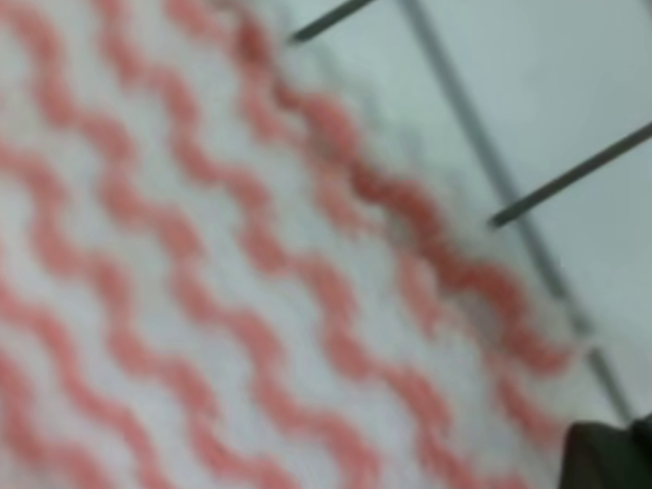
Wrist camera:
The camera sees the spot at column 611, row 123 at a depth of 16 cm.
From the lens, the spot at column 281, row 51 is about 16 cm away.
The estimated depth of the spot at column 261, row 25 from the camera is 16 cm.
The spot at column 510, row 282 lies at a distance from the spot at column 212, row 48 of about 7 cm.
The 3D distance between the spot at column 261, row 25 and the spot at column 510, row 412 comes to 9 cm.
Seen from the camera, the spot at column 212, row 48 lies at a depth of 16 cm.
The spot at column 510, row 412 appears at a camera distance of 16 cm.
